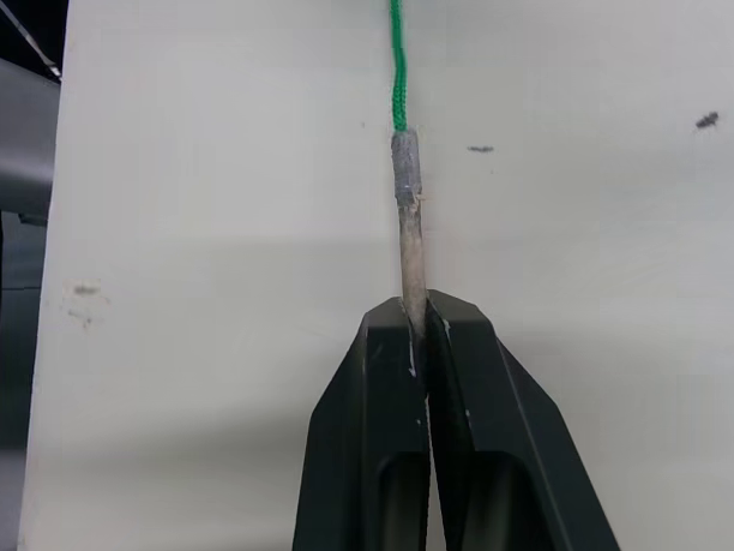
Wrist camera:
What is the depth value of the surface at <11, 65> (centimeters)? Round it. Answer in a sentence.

Measured from the camera, the surface at <11, 65> is 26 centimeters away.

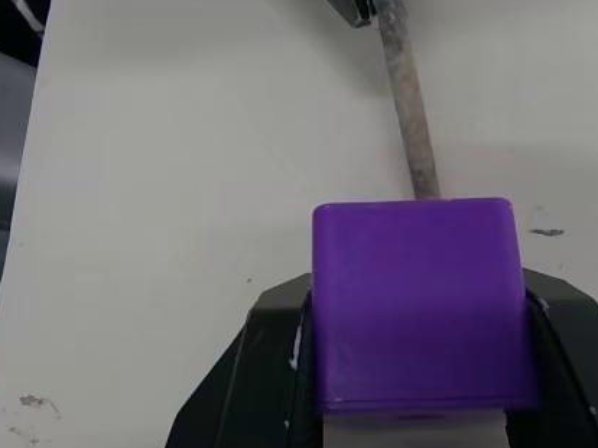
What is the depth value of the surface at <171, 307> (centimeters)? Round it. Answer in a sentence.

Measured from the camera, the surface at <171, 307> is 11 centimeters away.

